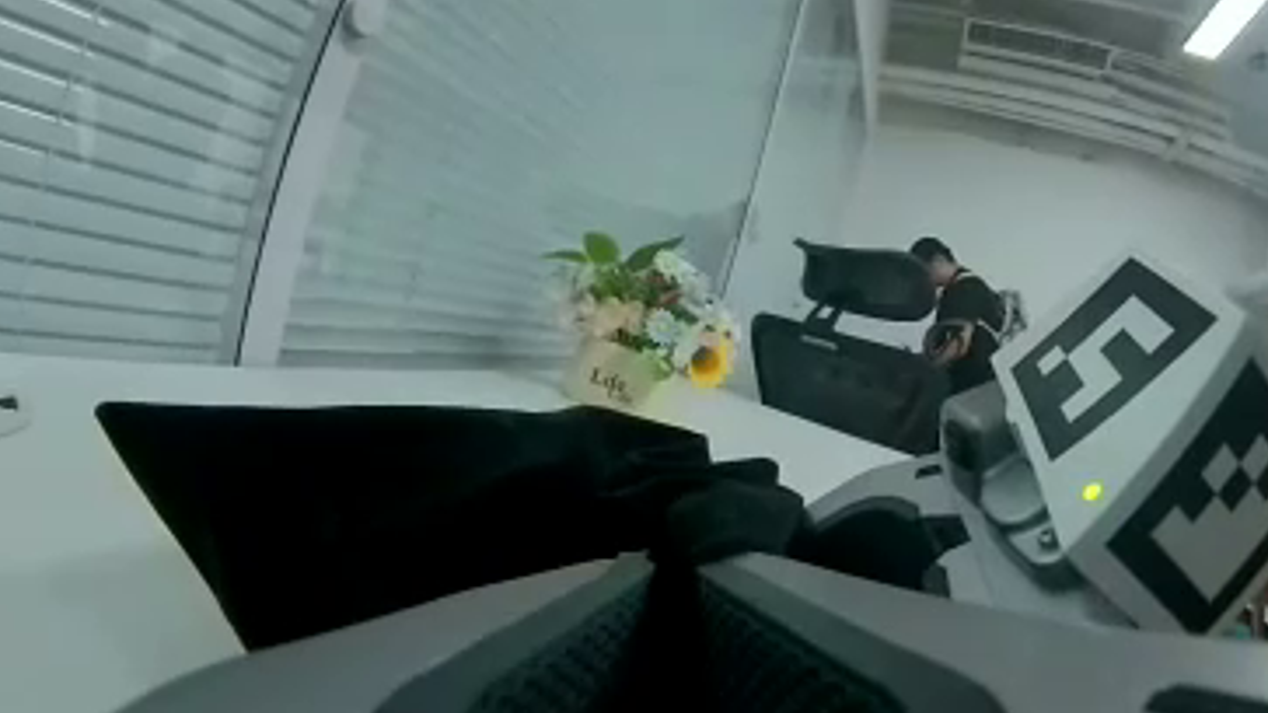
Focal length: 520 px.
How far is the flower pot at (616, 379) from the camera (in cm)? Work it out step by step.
True size ~ 10.6 cm
Edges: (571, 363), (661, 393)
Size in pixels = sqrt((661 - 571)**2 + (393 - 363)**2) = 95 px
Depth = focal length * true size / size in pixels = 520 * 10.6 / 95 = 58.0 cm
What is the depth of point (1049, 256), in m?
2.873
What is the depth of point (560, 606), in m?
0.083
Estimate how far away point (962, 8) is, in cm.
285.4
